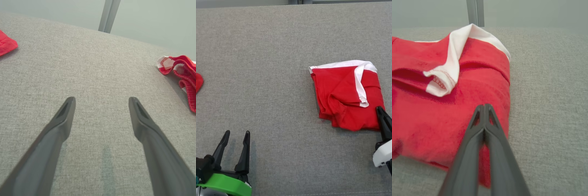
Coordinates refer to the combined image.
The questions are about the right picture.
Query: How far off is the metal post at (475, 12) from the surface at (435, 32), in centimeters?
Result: Straight line: 37.7 cm.
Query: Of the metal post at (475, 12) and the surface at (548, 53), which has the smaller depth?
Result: The surface at (548, 53) is closer to the camera.
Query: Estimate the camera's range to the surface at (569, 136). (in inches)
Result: About 5.0 in.
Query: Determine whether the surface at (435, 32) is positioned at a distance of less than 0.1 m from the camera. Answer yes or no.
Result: No.
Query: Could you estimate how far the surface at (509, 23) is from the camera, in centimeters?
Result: Maybe 62.5 cm.
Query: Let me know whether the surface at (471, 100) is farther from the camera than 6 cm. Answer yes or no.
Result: Yes.
